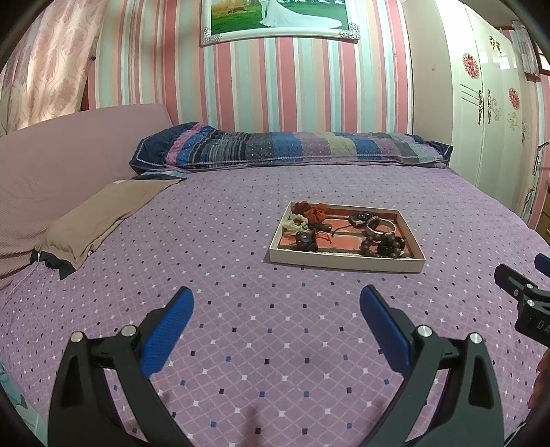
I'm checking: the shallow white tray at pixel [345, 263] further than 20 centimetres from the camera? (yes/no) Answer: Yes.
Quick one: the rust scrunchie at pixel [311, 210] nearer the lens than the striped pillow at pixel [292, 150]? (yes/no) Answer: Yes.
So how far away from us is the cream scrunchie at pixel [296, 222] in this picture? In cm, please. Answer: The cream scrunchie at pixel [296, 222] sits about 55.3 centimetres away.
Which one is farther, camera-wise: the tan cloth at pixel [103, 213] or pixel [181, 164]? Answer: Pixel [181, 164] is further away.
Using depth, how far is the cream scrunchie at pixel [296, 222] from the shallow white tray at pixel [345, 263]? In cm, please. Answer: They're about 19.6 centimetres apart.
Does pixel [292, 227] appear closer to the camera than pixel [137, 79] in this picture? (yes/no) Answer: Yes.
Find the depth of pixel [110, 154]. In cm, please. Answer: That's 94.1 centimetres.
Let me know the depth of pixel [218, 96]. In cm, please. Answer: I'd say 154.1 centimetres.
